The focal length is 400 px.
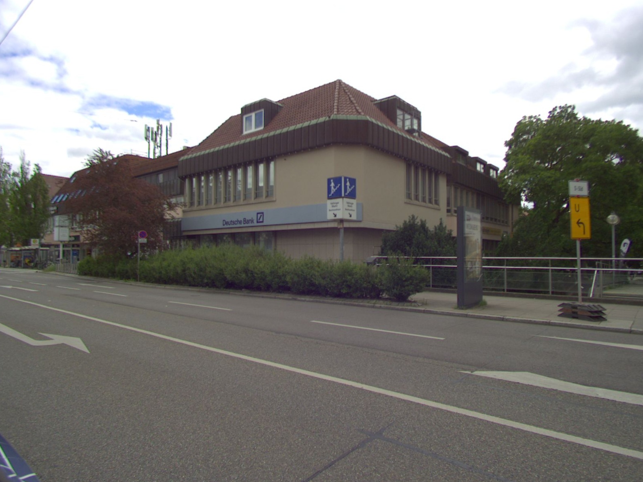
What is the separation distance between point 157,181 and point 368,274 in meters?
37.9

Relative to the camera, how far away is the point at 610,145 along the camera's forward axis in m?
30.5

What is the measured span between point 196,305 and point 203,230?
16.3m

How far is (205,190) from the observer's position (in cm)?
2760

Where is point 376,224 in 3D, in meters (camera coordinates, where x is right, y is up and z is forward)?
(2.88, 0.85, 21.36)

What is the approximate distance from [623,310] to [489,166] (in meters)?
32.2

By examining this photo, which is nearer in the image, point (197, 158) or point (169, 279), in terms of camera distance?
point (169, 279)

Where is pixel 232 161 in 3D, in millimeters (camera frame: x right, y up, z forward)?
(-5559, 4824, 25004)

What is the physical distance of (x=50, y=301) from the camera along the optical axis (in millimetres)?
12670

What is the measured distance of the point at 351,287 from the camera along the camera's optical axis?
41.6 ft

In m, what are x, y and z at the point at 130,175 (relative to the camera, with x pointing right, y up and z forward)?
(-13.55, 4.55, 28.43)

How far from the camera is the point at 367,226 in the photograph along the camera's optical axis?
67.8 feet

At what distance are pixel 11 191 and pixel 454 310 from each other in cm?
6046

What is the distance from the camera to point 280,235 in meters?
24.0

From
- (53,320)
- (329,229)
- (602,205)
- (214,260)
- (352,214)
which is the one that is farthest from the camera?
(602,205)

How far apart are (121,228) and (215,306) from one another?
58.2ft

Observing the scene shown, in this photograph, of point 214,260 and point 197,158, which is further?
point 197,158

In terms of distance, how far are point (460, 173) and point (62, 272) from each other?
3593 cm

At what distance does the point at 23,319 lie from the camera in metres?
8.91

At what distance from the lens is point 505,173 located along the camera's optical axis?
3477 cm

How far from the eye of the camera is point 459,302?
11906 millimetres

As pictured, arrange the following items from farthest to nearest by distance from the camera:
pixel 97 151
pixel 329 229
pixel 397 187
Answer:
pixel 97 151 → pixel 397 187 → pixel 329 229

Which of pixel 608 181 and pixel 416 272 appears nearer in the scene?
pixel 416 272
